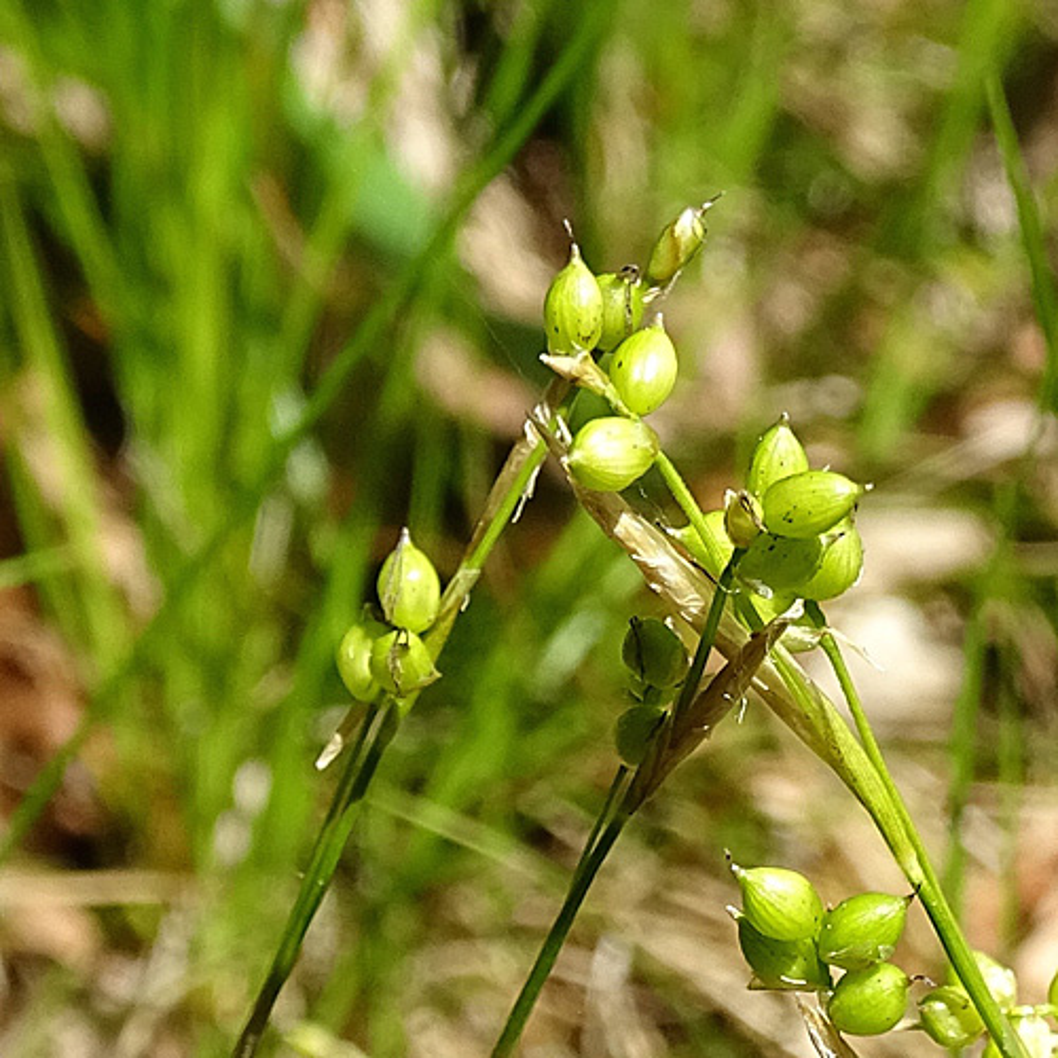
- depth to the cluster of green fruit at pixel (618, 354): 0.073 metres
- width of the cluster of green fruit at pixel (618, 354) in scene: 0.004 metres
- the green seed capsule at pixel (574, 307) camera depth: 0.072 metres
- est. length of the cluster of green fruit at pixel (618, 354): 0.010 metres
